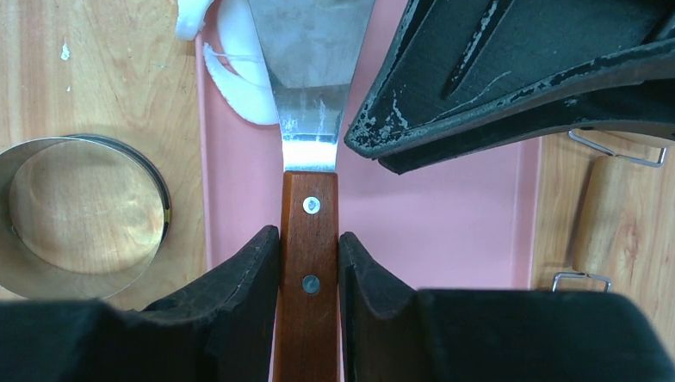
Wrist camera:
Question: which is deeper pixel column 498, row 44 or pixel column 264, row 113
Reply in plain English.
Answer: Of pixel column 498, row 44 and pixel column 264, row 113, the more remote from the camera is pixel column 264, row 113.

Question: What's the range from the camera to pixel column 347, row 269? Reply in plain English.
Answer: In camera coordinates, pixel column 347, row 269 has a depth of 10.4 centimetres.

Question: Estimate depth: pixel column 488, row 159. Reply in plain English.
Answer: Pixel column 488, row 159 appears at a camera distance of 25.7 centimetres.

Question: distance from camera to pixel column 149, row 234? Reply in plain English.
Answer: Pixel column 149, row 234 appears at a camera distance of 18.0 centimetres.

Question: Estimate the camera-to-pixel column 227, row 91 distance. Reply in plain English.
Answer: Relative to the camera, pixel column 227, row 91 sits at a depth of 18.1 centimetres.

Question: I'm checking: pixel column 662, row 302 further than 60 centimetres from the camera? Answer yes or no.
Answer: no

